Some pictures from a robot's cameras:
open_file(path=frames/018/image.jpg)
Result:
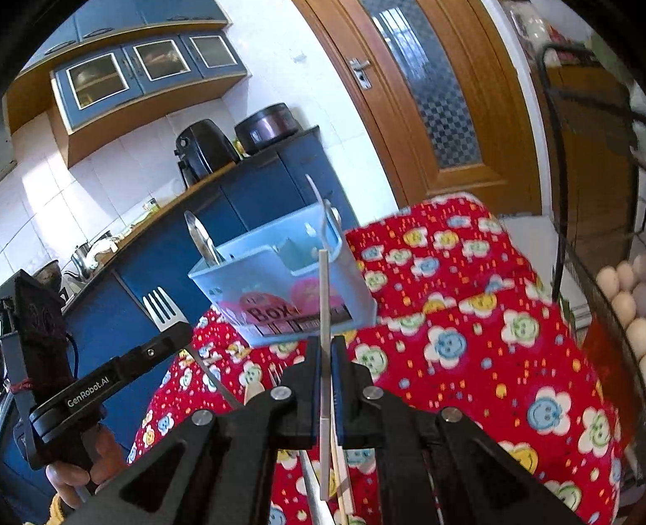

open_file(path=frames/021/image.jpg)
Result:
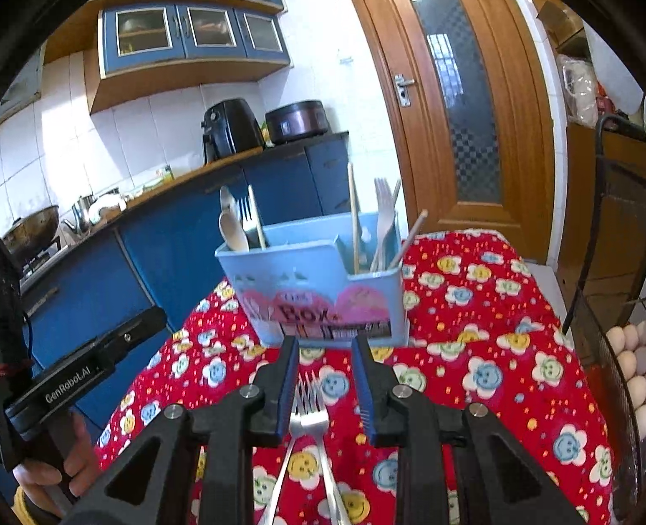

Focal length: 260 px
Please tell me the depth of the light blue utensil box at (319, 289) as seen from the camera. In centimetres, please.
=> 23.3 cm.
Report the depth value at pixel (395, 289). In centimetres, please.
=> 22.2 cm.
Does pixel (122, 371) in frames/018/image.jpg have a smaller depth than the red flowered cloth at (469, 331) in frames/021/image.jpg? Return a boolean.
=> True
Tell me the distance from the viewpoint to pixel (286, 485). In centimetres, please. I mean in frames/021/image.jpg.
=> 14.7 cm.
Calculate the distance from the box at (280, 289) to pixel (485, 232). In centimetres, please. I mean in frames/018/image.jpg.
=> 28.3 cm.
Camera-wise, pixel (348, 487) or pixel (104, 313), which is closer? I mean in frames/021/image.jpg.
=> Pixel (348, 487).
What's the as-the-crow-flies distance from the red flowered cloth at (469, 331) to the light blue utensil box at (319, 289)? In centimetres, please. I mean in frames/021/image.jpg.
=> 17.5 cm.
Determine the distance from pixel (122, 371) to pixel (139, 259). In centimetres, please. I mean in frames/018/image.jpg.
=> 61.6 cm.
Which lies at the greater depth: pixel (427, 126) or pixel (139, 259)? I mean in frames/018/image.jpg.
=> Pixel (427, 126).
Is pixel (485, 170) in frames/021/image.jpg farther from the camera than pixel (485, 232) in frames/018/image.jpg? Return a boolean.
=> True
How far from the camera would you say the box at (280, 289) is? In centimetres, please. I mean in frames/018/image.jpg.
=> 25.5 cm.
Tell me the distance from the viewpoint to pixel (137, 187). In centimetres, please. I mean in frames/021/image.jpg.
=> 88.7 cm.
